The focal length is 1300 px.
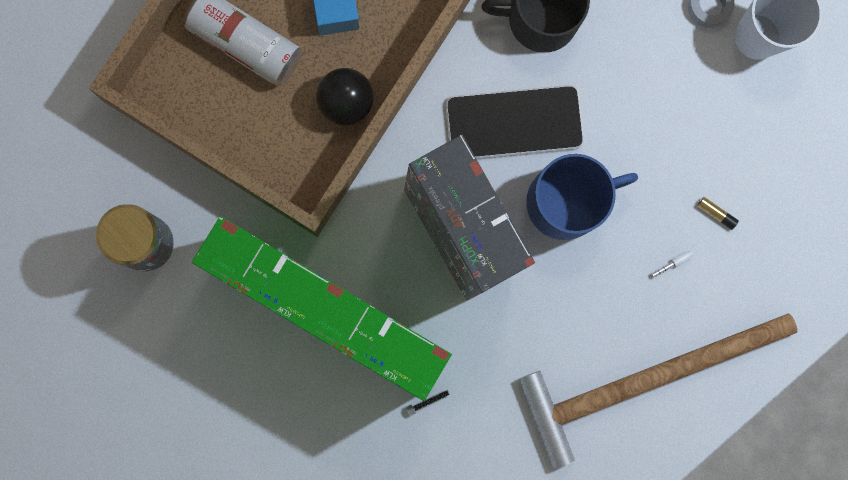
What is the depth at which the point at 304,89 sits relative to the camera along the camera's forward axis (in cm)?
153.5

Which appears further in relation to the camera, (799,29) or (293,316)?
(799,29)

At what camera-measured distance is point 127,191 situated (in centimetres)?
152.0

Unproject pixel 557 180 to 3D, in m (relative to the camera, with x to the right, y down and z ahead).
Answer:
(0.158, -0.070, 1.537)

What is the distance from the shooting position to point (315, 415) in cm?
150.7

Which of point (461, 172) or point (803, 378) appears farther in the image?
point (803, 378)

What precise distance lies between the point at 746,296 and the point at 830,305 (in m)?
0.101

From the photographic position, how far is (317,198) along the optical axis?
152.5 cm

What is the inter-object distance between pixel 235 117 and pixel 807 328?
721mm

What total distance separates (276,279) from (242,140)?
25.3cm

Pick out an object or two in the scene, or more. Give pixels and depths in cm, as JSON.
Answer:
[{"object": "can", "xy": [134, 238], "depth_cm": 139.4}, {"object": "mug", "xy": [573, 196], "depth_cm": 153.6}]

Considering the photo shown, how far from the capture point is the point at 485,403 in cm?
151.5

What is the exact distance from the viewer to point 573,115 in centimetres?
154.0

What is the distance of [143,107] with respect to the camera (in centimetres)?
152.6

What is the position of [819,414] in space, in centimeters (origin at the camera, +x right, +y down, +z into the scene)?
(69.5, 30.6, 227.8)

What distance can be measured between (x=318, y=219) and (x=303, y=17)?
0.260 metres

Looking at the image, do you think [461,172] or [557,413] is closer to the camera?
[461,172]

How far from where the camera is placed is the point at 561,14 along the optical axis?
1.554 meters
